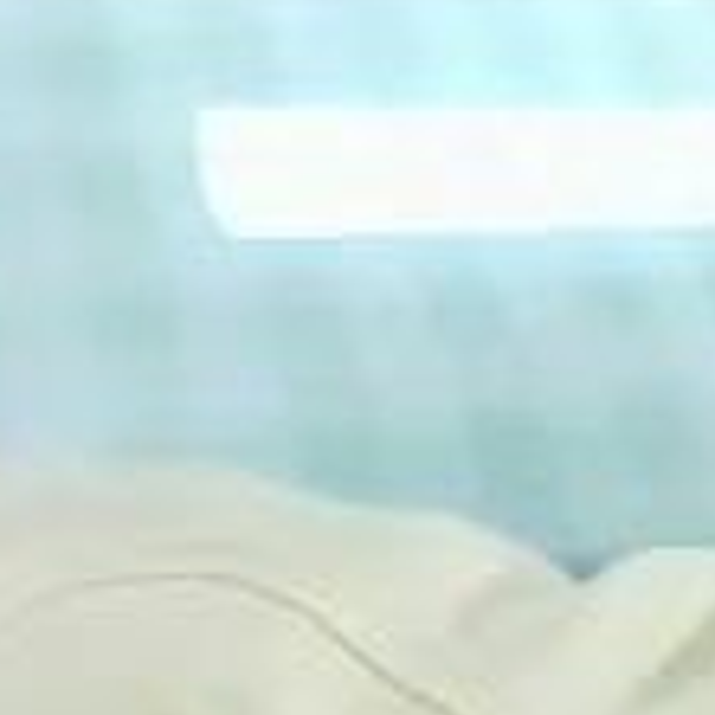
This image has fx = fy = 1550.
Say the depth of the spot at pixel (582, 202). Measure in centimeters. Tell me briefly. From the lens, the spot at pixel (582, 202) is about 74.3 centimeters away.
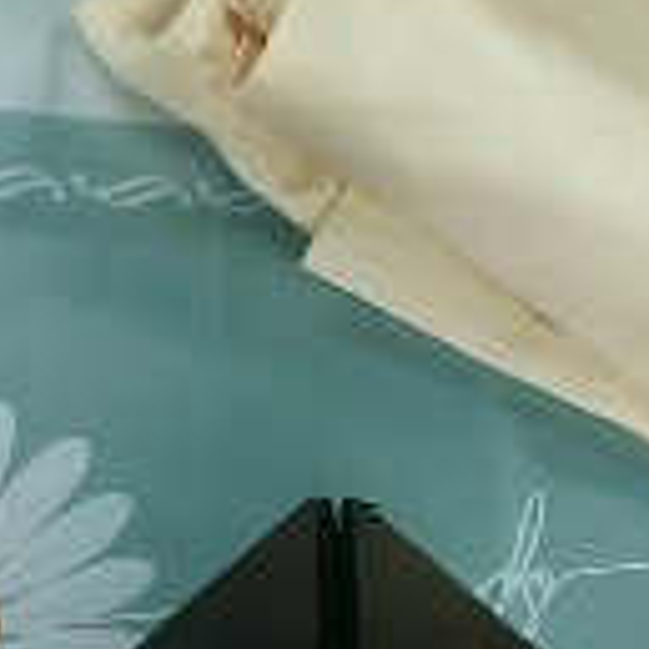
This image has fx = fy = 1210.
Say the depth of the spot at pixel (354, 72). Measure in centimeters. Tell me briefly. From the lens, the spot at pixel (354, 72) is about 32.2 centimeters away.
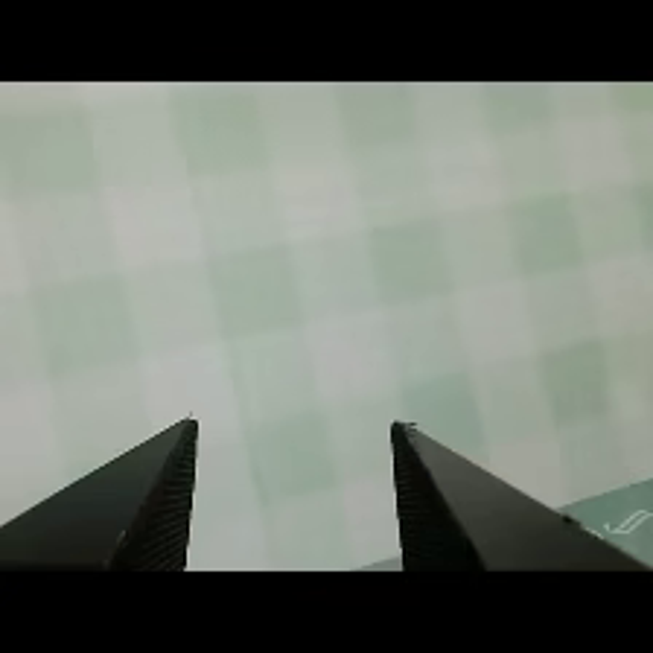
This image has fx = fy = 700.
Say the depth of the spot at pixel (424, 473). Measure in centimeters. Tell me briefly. From the lens, the spot at pixel (424, 473) is about 9.7 centimeters away.
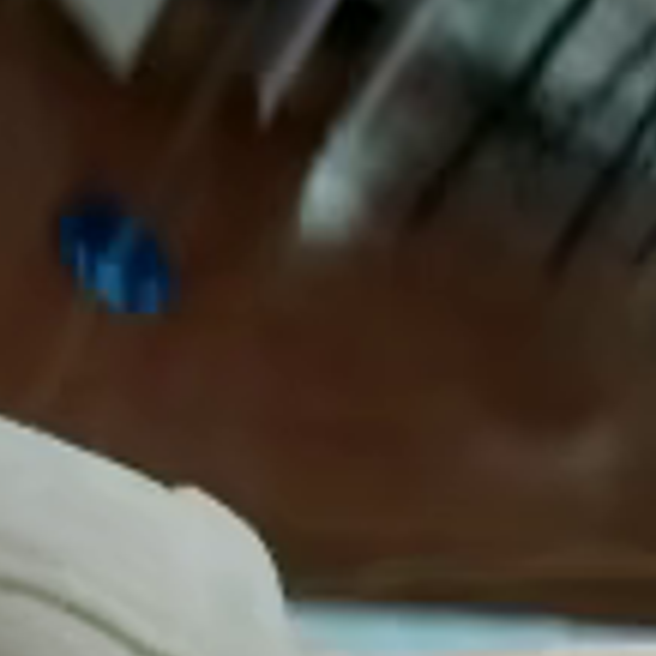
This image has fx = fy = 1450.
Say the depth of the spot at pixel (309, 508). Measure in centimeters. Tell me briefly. From the lens, the spot at pixel (309, 508) is about 90.0 centimeters away.
